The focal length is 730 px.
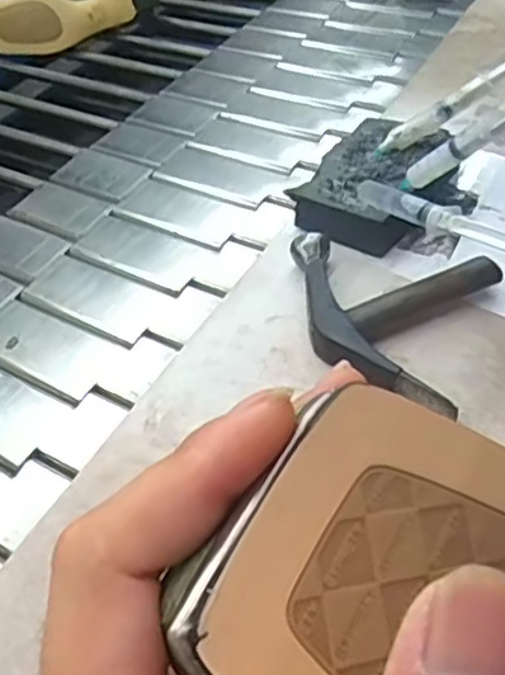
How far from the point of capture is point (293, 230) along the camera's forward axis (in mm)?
555

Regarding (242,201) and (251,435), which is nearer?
(251,435)

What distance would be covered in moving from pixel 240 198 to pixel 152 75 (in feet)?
1.03

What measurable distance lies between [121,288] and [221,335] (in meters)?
0.16

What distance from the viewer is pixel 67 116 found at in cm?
84.9

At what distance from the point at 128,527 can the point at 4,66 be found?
3.070ft

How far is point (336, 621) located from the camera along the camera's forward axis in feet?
0.44

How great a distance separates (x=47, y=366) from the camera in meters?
0.55

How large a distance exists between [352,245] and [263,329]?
10.2 cm

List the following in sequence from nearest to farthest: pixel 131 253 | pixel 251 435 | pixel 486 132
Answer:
pixel 251 435, pixel 486 132, pixel 131 253

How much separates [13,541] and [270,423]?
1.207 feet

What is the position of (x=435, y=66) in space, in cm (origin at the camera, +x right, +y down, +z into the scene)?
(18.6, -27.5, 72.6)

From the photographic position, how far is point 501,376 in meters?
0.45

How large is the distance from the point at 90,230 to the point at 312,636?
578mm

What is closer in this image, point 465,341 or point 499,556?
point 499,556

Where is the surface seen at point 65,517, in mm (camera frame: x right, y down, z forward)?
(-102, 98, 401)

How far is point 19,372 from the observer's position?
1.809 feet

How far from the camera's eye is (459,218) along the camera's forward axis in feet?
1.47

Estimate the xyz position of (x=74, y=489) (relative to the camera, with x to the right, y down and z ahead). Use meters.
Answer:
(-0.101, 0.086, 0.416)

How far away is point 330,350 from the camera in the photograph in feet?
1.47

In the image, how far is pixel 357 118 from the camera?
763mm

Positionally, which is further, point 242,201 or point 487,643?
point 242,201

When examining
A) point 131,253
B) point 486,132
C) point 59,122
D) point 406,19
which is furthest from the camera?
point 406,19
